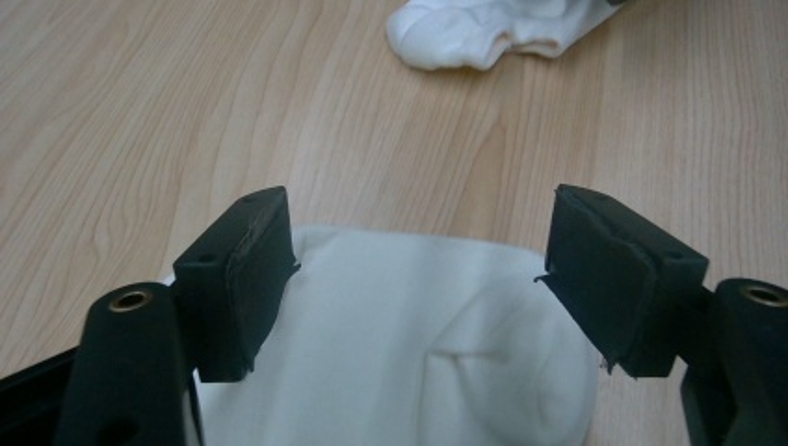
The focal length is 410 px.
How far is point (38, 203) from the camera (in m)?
0.194
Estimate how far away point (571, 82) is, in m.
0.174
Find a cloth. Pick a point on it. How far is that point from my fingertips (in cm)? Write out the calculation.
Where the fingertips would meet: pixel (430, 230), depth: about 11.2 cm
Cloth: pixel (446, 32), depth: about 17.8 cm
Forward = object depth - fingertip depth = 17.8 - 11.2 = 6.6 cm
Right of the fingertips: about 1.3 cm
Down from the fingertips: about -8.6 cm
Distance = sqrt(forward^2 + right^2 + down^2) = sqrt(6.6^2 + 1.3^2 + (-8.6)^2) = 10.9 cm
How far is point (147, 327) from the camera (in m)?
0.060
